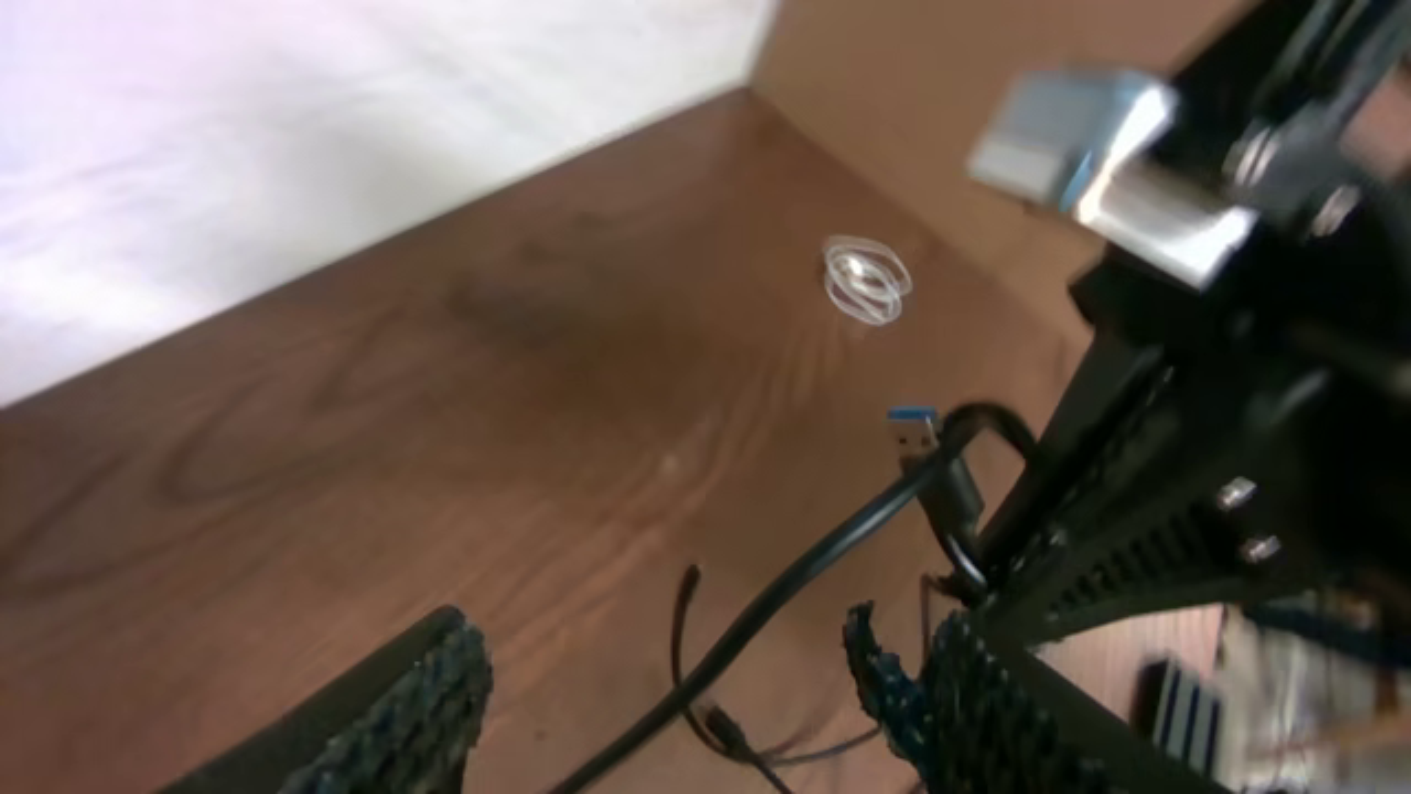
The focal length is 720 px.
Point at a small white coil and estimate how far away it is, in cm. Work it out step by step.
Position in the image: (865, 272)
Endpoints: (826, 261), (902, 296)
Size in pixels = sqrt((902 - 826)**2 + (296 - 261)**2) = 84 px
Physical size ~ 9.8 cm
Depth = focal length * physical size / size in pixels = 720 * 9.8 / 84 = 84.0 cm
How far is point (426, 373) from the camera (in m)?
0.551
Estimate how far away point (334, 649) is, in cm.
42.1
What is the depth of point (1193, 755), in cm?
56.7
